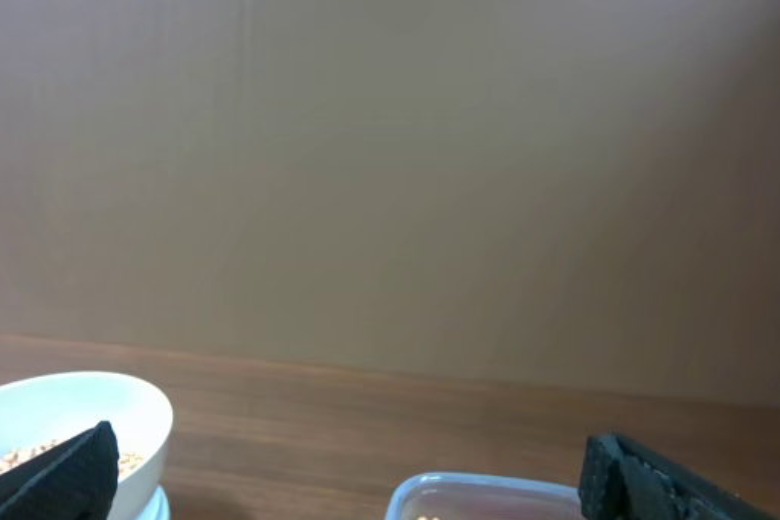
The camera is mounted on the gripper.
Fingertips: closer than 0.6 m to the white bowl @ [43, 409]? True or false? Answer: True
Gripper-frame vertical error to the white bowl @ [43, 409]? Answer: Down: 0.193 m
